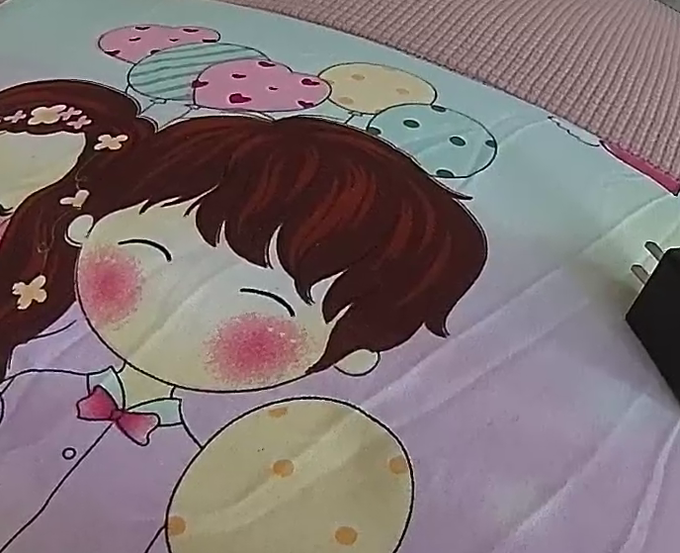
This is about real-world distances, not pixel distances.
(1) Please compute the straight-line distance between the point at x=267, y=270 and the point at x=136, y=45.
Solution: approximately 19.4 cm
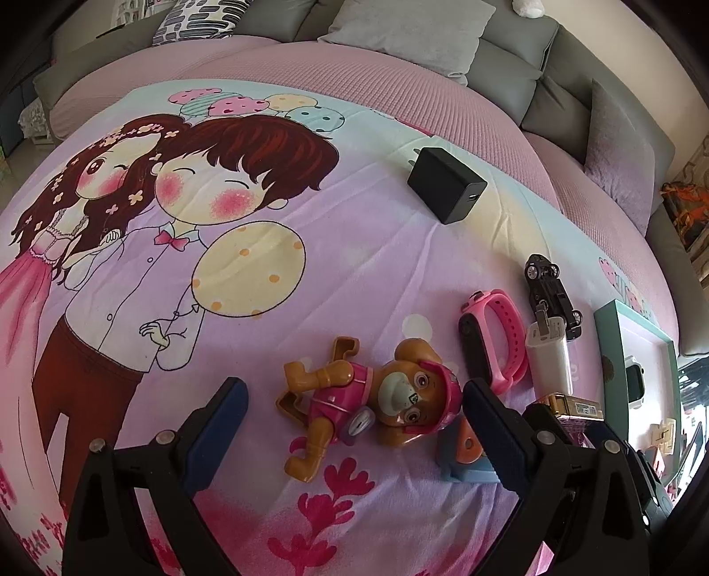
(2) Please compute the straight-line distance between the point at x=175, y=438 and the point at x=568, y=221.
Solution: approximately 44.2 cm
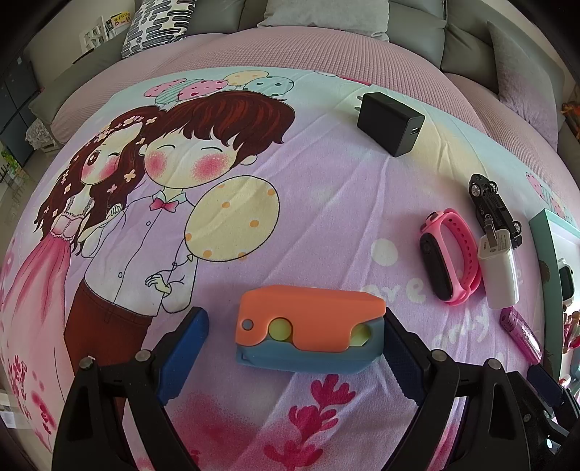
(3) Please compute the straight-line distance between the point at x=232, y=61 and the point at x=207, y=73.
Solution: approximately 9.1 cm
